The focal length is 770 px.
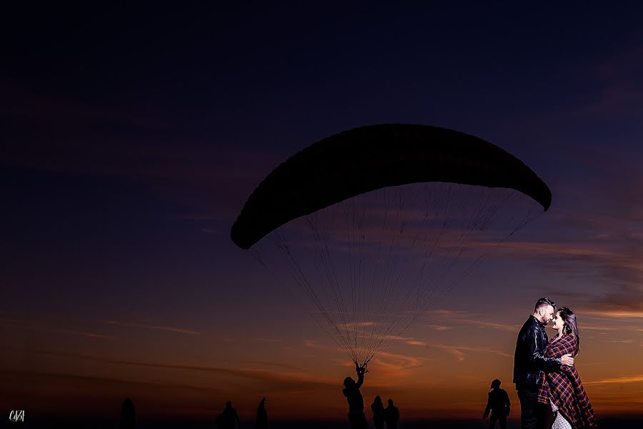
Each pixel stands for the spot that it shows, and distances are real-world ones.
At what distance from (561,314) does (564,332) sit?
1.01 feet

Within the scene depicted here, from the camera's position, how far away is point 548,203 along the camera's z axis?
2169cm

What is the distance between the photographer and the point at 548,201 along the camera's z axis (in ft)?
71.0

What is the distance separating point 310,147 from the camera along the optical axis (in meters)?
20.1

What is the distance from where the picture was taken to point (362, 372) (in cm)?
2139

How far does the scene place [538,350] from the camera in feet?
42.8

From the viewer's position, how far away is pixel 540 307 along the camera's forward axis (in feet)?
43.4

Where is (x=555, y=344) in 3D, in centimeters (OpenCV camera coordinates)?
(398, 221, 1302)

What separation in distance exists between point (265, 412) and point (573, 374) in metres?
21.8

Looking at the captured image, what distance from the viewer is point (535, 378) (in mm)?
13164

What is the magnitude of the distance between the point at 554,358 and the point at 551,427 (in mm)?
1161

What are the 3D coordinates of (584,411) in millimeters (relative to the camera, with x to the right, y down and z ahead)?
(4416, 3301, 12836)

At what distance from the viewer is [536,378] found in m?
13.1

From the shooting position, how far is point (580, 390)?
42.2ft

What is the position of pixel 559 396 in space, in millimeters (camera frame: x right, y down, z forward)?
(4011, 3070, 12922)
